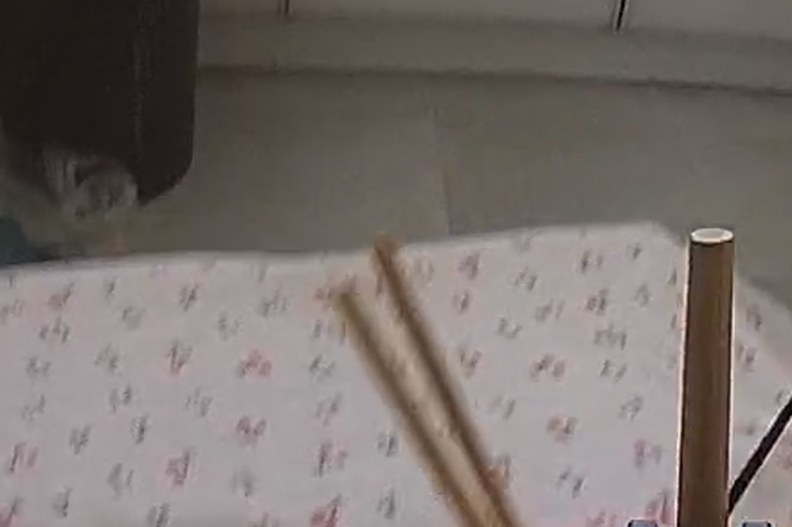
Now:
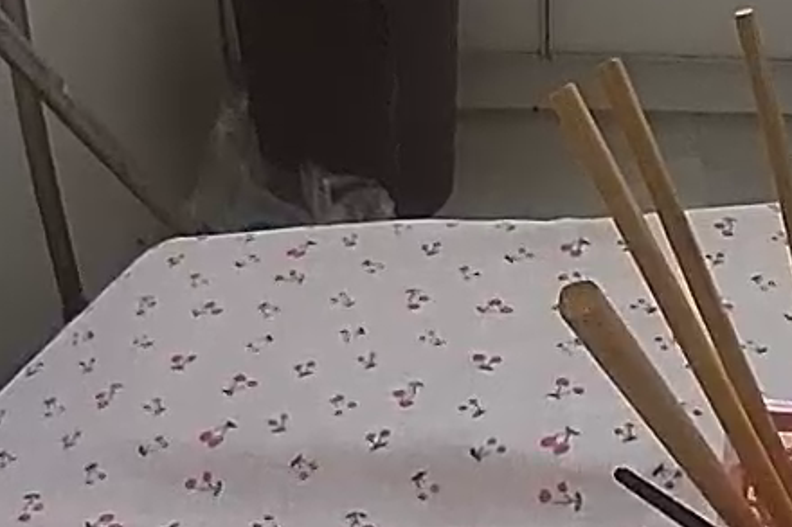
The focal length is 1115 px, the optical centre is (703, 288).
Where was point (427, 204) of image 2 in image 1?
[167, 185]
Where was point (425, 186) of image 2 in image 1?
[166, 164]
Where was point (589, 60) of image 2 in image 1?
[327, 24]
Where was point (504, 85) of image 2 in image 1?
[243, 42]
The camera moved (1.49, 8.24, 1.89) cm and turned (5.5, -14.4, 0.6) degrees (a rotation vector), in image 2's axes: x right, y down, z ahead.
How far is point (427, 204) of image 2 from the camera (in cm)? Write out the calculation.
Match in image 1: (167, 185)
Lens distortion: too large to triangulate
Estimated depth ~ 112.4 cm
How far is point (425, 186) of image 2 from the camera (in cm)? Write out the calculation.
Match in image 1: (166, 164)
Lens distortion: too large to triangulate
Estimated depth ~ 111.4 cm
